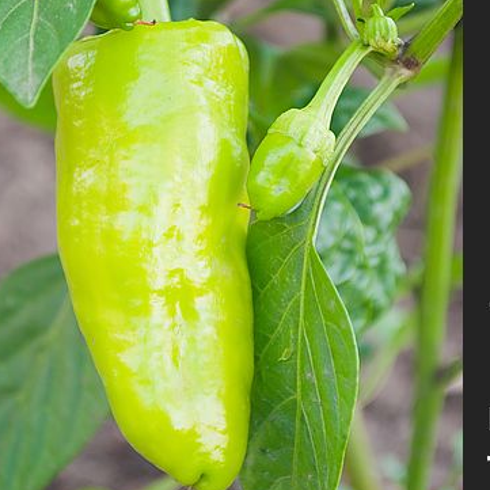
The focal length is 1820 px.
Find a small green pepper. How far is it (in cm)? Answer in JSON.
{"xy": [299, 144], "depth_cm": 42.6}
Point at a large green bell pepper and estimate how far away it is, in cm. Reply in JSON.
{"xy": [160, 236], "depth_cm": 43.9}
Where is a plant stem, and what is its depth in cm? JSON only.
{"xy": [435, 299], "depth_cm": 58.4}
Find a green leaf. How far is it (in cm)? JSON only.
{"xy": [296, 387], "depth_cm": 44.3}
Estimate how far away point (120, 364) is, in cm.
44.2
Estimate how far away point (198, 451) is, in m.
0.444
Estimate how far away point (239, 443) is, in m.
0.450
